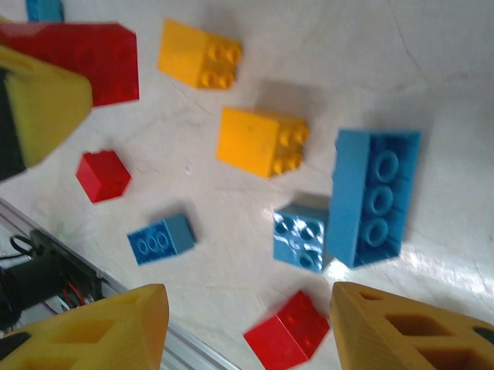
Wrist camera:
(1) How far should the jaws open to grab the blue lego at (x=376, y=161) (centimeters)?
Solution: 3.6 cm.
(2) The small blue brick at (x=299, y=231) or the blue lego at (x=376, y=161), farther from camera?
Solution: The small blue brick.
